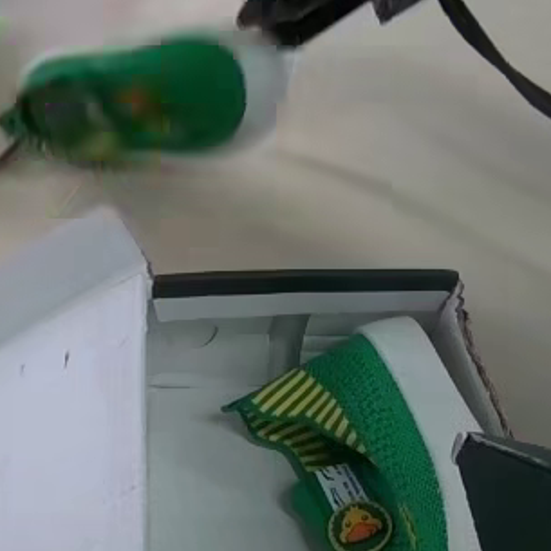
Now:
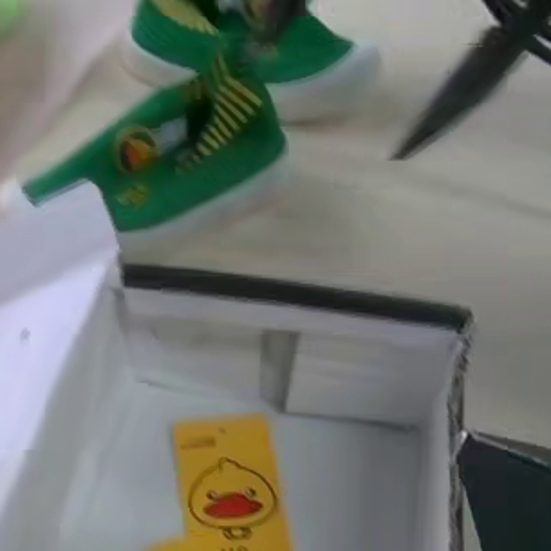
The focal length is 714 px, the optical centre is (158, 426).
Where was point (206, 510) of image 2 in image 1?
hidden
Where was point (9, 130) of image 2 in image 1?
out of view
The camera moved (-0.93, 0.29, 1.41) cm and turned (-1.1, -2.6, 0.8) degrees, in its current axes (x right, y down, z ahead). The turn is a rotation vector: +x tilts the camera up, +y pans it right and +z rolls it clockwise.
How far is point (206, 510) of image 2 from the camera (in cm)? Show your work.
Match in image 1: hidden, so can't triangulate
Depth ≈ 25.8 cm
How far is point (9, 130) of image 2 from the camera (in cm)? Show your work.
Match in image 1: out of view, so can't triangulate
Depth ≈ 40.2 cm
